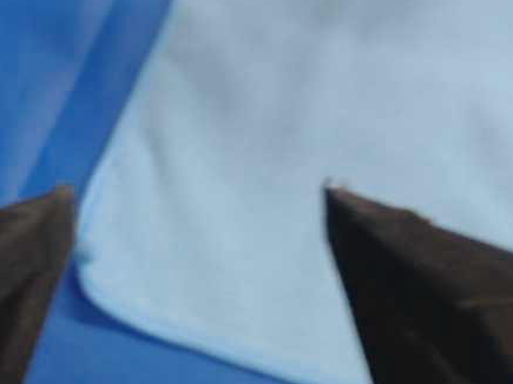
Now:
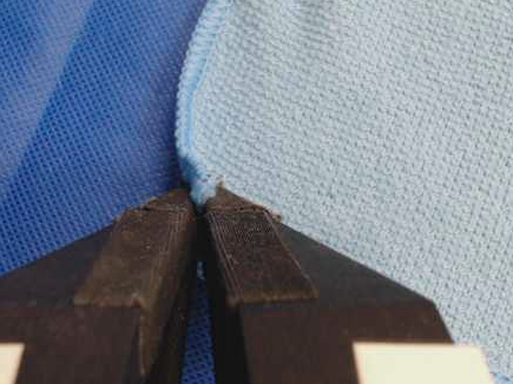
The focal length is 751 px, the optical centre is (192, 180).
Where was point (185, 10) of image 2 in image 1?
[89, 182]
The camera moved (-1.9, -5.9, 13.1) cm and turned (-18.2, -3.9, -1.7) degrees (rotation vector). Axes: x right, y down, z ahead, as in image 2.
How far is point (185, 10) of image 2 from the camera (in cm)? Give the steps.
Match in image 1: (89, 182)
Lens distortion: small
Corrected for the turn = (89, 182) rotated by (18.2, 3.9, 1.7) degrees = (141, -66)
Disparity in y = -66 - 10 = -76 px
Pixels from centre = -66 - 180 = -246 px
Depth = (focal length × move down - pixels from centre × move ahead) / disparity = (751 × (-5.9) - (-246) × 13.1) / (-76) = (-4430.9 - (-3222.6)) / (-76) = -1208.3 / (-76) = 15.9 cm
